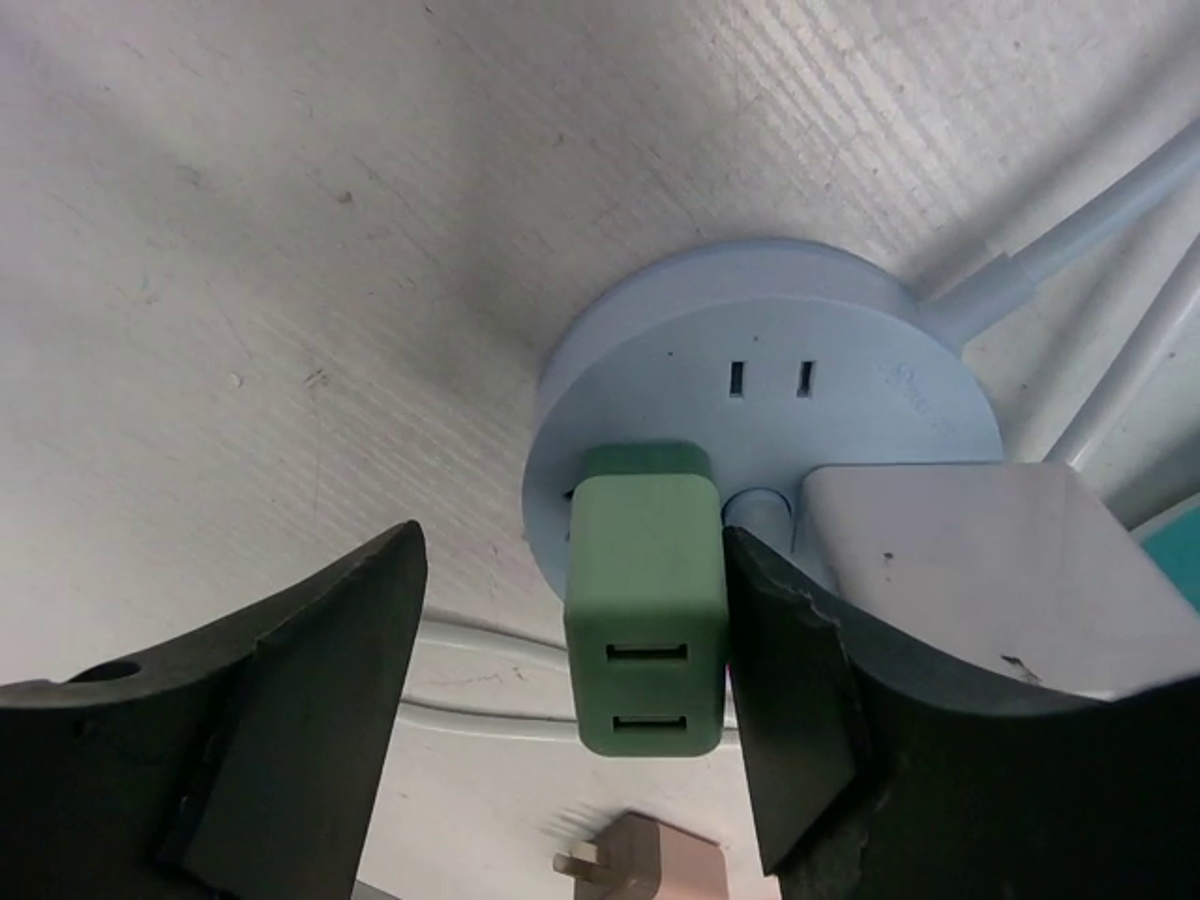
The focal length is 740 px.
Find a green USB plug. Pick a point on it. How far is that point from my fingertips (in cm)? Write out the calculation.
Where the fingertips would meet: pixel (569, 542), depth: about 14.9 cm
Green USB plug: pixel (647, 614), depth: about 11.2 cm
Ahead = object depth - fingertip depth = 11.2 - 14.9 = -3.7 cm
Right of the fingertips: about 1.3 cm
Down from the fingertips: about 0.7 cm
Total distance = sqrt(ahead^2 + right^2 + down^2) = sqrt((-3.7)^2 + 1.3^2 + 0.7^2) = 4.0 cm
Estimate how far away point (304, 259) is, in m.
0.159
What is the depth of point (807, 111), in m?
0.137
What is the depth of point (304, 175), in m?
0.149
